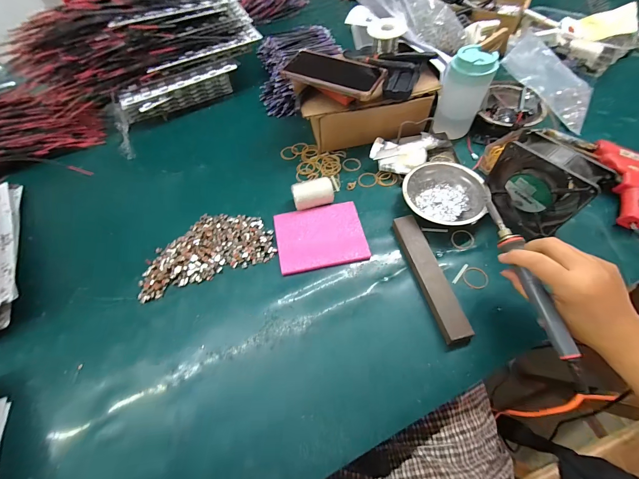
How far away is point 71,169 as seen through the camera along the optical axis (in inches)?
22.06

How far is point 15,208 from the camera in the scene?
504 mm

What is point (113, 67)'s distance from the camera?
0.54m

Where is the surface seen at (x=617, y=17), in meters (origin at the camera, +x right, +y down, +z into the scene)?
(0.668, -0.498, 0.627)

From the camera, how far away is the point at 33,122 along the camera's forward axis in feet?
1.95

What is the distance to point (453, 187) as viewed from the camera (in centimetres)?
47.6

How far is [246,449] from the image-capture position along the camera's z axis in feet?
1.02

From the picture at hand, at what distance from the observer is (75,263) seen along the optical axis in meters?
0.43

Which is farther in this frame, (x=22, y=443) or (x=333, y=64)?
(x=333, y=64)

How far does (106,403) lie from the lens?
13.59 inches

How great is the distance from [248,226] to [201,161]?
0.679 feet

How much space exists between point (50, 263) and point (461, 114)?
0.74 metres

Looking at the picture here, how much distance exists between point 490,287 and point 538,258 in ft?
0.35

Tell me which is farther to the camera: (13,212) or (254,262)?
(13,212)

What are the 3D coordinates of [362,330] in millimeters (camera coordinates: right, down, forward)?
(58, 122, 373)

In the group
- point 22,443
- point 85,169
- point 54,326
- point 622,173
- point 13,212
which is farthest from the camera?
point 85,169

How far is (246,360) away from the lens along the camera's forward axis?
364 millimetres

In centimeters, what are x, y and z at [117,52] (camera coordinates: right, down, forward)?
(-38.6, -35.7, 53.5)

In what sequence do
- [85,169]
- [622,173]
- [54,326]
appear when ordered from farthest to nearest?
[85,169] > [622,173] > [54,326]

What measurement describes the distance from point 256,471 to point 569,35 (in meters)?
1.02

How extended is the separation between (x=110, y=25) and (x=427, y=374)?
773 millimetres

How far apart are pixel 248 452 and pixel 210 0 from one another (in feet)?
2.48

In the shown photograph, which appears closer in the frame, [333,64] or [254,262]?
[254,262]
